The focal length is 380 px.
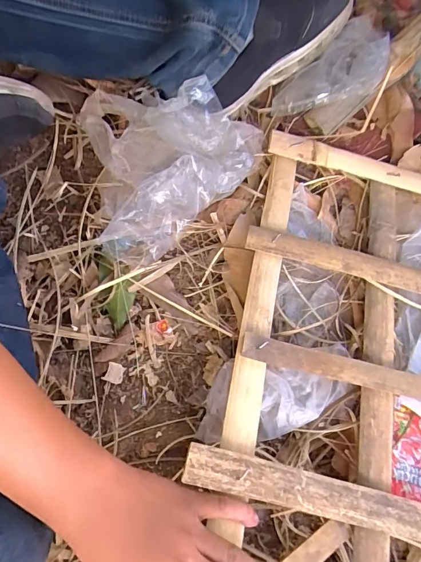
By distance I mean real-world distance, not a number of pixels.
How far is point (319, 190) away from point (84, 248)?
11.88 inches

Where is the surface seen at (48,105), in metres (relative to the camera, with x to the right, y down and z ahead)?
(-0.182, -0.197, 0.421)

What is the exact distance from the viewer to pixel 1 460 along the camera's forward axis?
0.232 meters

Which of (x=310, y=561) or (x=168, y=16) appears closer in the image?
(x=310, y=561)

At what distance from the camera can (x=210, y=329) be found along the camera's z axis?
1.356 ft

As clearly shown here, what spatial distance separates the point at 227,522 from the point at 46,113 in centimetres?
44.2

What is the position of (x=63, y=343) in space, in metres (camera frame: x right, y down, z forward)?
(-0.157, 0.066, 0.401)

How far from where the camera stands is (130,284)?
414mm

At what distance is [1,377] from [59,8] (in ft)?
1.199

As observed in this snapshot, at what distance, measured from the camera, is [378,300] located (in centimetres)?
41.9

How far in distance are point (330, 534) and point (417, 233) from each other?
361 millimetres

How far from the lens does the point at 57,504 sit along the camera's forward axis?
24.7 centimetres

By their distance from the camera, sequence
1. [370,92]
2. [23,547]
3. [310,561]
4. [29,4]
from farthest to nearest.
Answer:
[370,92], [29,4], [310,561], [23,547]

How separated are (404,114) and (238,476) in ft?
1.623

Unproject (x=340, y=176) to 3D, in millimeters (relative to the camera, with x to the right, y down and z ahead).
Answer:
(171, -137, 494)

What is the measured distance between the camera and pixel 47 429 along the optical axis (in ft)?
0.804

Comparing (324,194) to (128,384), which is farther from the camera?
(324,194)

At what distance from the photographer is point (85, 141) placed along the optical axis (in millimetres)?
479

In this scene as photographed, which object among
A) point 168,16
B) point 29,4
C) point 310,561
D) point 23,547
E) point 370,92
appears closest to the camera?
point 23,547

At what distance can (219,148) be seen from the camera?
46.0 centimetres

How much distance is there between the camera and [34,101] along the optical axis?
40.3 centimetres

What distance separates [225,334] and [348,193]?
0.857 ft

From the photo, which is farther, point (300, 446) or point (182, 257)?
point (182, 257)
